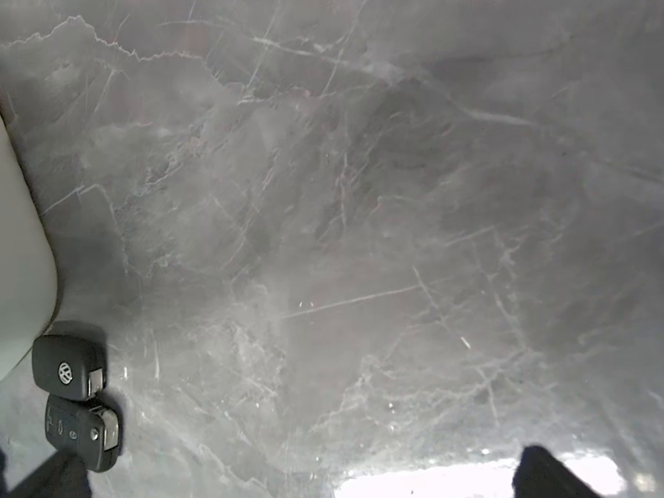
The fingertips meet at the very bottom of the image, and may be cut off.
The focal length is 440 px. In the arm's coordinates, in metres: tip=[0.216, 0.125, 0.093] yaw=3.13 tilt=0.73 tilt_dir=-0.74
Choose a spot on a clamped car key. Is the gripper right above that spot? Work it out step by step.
Clamped car key: pixel (70, 359)
Where the gripper would land: (415, 363)
Error right in the picture ≈ -0.204 m
Error up in the picture ≈ -0.028 m
Picture right, in the arm's axes = (cos(yaw), sin(yaw)) = (cos(3.13), sin(3.13)) = (-1.000, 0.012)
Picture up, in the arm's axes = (-sin(yaw), cos(yaw)) = (-0.012, -1.000)
Move = error right · picture right + error up · picture up = -0.204 · (-1.000, 0.012) + (-0.028) · (-0.012, -1.000) = (0.204, 0.026) m
Goal = tip + move = (0.216, 0.125) + (0.204, 0.026) = (0.420, 0.151) m
Distance to move = √(0.204² + 0.026²) = 0.206 m
Lined up (within 0.02 m)? 0.206 ≥ 0.02, so no
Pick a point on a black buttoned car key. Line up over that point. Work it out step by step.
Black buttoned car key: pixel (83, 425)
Where the gripper would land: (415, 363)
Error right in the picture ≈ -0.190 m
Error up in the picture ≈ -0.062 m
Picture right, in the arm's axes = (cos(yaw), sin(yaw)) = (cos(3.13), sin(3.13)) = (-1.000, 0.012)
Picture up, in the arm's axes = (-sin(yaw), cos(yaw)) = (-0.012, -1.000)
Move = error right · picture right + error up · picture up = -0.190 · (-1.000, 0.012) + (-0.062) · (-0.012, -1.000) = (0.191, 0.060) m
Goal = tip + move = (0.216, 0.125) + (0.191, 0.060) = (0.407, 0.185) m
Distance to move = √(0.191² + 0.060²) = 0.200 m
Already lined up (within 0.02 m)? 0.200 ≥ 0.02, so no
